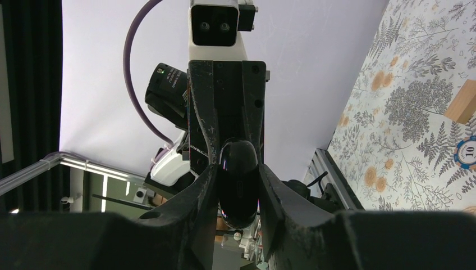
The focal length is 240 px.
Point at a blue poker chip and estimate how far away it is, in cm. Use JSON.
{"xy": [465, 151], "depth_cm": 28.4}
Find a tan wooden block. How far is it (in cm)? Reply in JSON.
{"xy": [461, 108], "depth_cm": 29.3}
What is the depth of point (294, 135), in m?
0.823
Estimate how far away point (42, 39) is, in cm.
191.3
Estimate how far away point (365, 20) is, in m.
0.681
